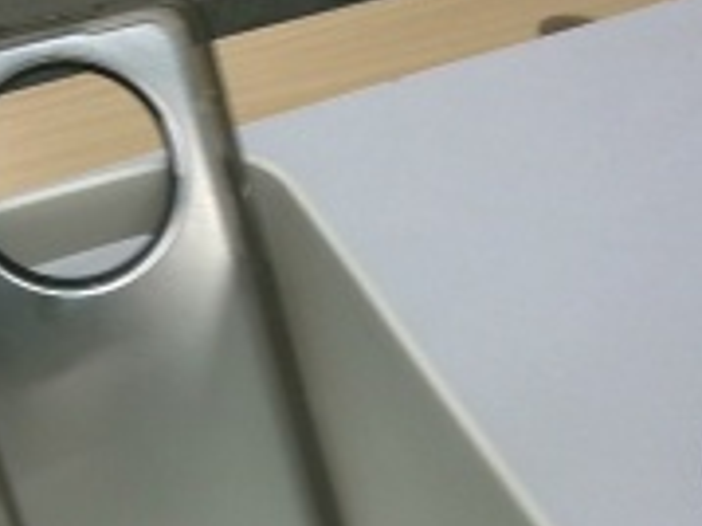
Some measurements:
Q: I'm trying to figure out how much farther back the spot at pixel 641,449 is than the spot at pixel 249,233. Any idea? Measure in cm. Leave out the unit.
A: 7.4
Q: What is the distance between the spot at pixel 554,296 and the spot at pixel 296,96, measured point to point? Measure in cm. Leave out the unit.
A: 17.8
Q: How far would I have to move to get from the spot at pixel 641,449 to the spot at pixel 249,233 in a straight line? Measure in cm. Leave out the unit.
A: 15.5
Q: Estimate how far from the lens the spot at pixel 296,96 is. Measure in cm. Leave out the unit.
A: 43.9
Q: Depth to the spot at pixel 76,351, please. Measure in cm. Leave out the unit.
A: 19.5
